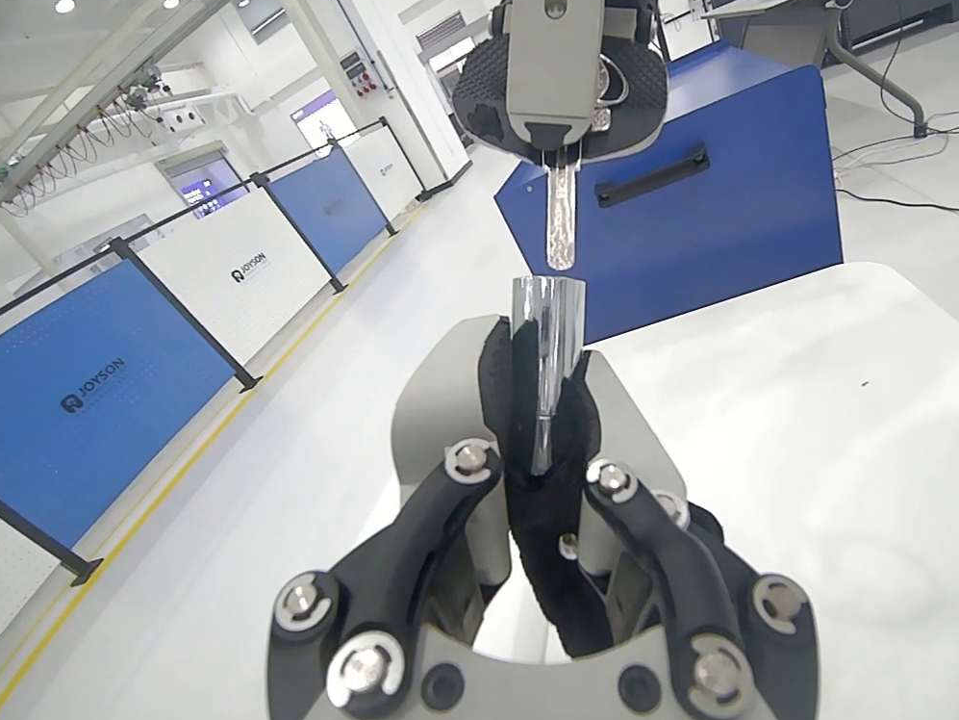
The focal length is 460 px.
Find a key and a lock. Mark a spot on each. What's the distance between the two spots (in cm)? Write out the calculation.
Key: pixel (560, 218), depth ≈ 12.2 cm
Lock: pixel (549, 349), depth ≈ 11.2 cm
Offset in the image plane ≈ 3.5 cm
Depth offset = 12.2 - 11.2 = 1.0 cm
Total distance = sqrt(offset in the image plane^2 + depth offset^2) = sqrt(3.5^2 + 1.0^2) = 3.6 cm
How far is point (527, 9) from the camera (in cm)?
10.4
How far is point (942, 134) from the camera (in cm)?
195.6
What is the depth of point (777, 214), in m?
0.569
